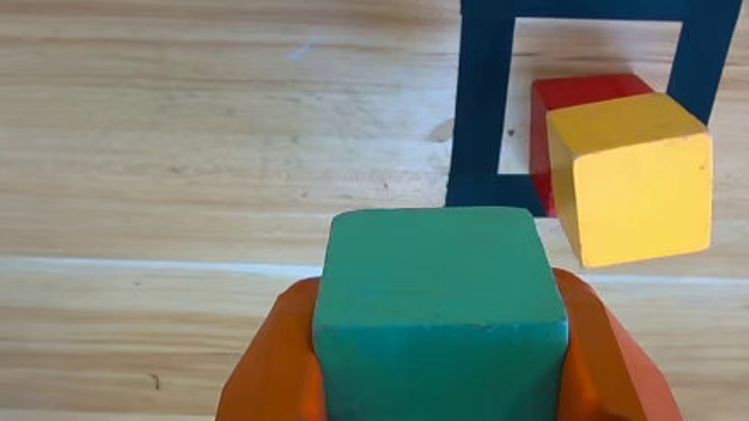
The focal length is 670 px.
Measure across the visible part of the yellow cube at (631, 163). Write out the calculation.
Real span: about 5.1 cm
Endpoints: (621, 97), (646, 257)
Apparent span = sqrt((646 - 621)^2 + (257 - 97)^2) = 162 px
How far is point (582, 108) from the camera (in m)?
0.21
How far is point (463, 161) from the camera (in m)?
0.28
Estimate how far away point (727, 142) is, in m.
0.27
